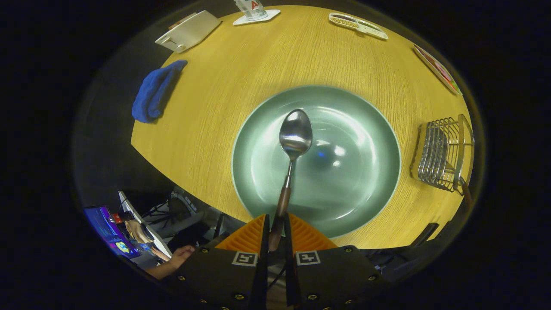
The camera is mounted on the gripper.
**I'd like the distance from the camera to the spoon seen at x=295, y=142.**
0.167 meters from the camera.

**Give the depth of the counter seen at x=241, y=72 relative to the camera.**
I'd estimate 0.196 meters.

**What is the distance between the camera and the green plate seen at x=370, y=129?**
About 0.148 meters.

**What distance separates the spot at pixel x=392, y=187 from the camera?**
Roughly 0.130 meters from the viewpoint.

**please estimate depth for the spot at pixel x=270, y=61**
0.183 meters, roughly.

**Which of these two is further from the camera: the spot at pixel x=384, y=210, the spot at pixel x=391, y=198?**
The spot at pixel x=384, y=210 is the farther one.

